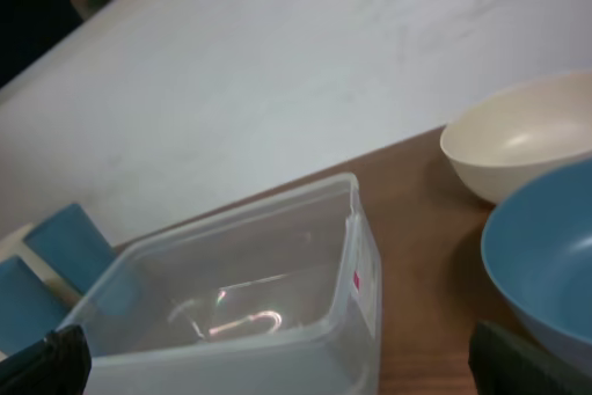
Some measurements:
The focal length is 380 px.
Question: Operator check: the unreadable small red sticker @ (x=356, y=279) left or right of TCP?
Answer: Looks like right.

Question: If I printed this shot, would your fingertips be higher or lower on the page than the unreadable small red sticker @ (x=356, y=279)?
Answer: The fingertips are lower in the shot.

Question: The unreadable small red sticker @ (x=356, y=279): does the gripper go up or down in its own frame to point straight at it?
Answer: It's down.

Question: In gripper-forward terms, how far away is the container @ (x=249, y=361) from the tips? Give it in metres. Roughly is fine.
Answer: 0.11 metres forward.

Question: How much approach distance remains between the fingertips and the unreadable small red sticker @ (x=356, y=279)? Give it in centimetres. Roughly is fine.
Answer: Estimated 15 centimetres.

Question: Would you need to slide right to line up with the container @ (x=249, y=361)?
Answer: No.

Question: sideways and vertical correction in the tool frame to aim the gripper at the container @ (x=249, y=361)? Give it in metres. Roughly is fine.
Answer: It's 0.01 metres left and 0.12 metres down.

